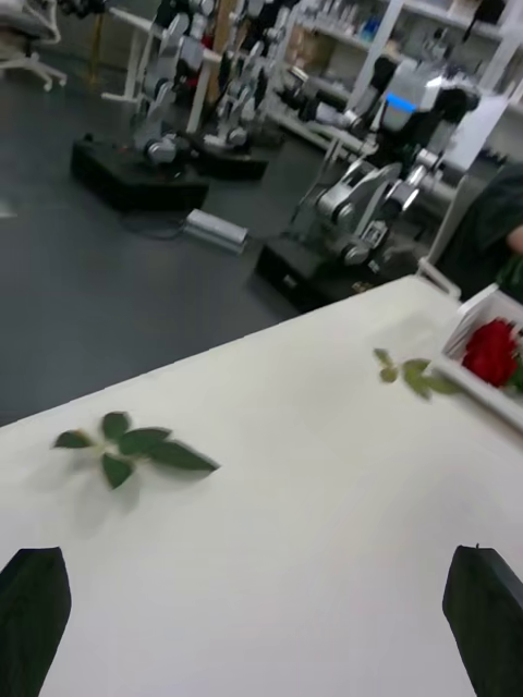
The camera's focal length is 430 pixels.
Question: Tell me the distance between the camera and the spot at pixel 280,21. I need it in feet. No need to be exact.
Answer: 10 ft.

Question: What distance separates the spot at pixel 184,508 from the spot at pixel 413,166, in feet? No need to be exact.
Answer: 7 ft.

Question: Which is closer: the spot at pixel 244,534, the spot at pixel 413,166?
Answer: The spot at pixel 244,534.

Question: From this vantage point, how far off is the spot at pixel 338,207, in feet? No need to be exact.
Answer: 7 ft.

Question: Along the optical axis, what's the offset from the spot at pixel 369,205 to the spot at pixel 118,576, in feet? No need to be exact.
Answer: -6 ft.

